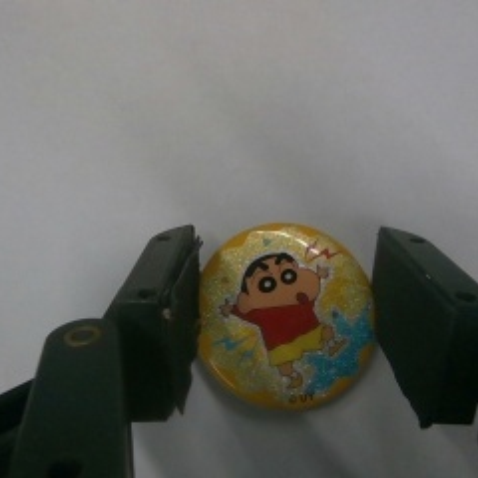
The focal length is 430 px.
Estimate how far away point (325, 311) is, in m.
0.086
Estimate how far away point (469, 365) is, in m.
0.067
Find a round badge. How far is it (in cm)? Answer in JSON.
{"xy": [285, 293], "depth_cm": 8.7}
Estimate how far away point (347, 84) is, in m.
0.136
